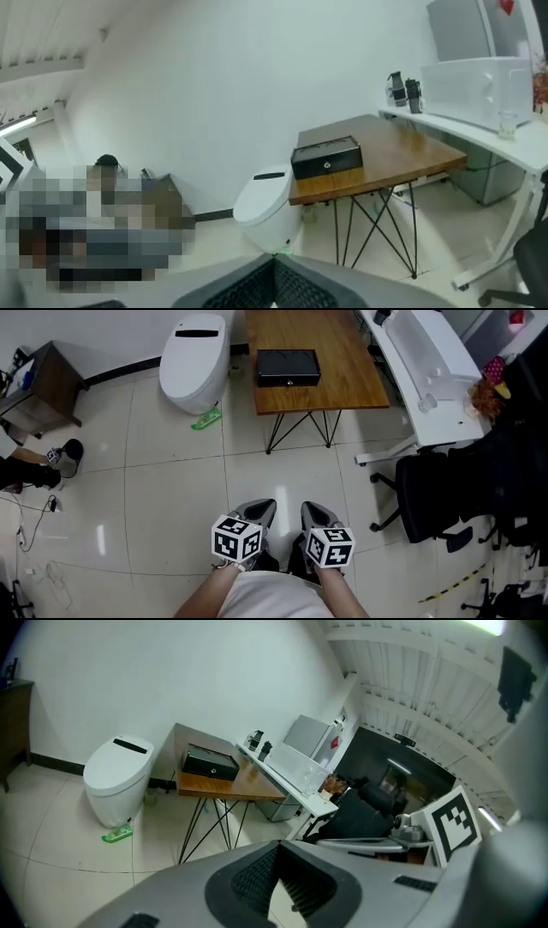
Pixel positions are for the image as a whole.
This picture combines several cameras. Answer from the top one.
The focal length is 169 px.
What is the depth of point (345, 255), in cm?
80.6
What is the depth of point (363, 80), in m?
1.12
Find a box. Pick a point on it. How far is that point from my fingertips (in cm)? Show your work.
Where the fingertips would meet: pixel (262, 253), depth: about 10.7 cm
Box: pixel (324, 158), depth: about 55.7 cm
Forward = object depth - fingertip depth = 55.7 - 10.7 = 45.0 cm
Right of the fingertips: about 18.2 cm
Down from the fingertips: about -10.4 cm
Distance = sqrt(forward^2 + right^2 + down^2) = sqrt(45.0^2 + 18.2^2 + (-10.4)^2) = 49.6 cm
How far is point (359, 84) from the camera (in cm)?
113.9
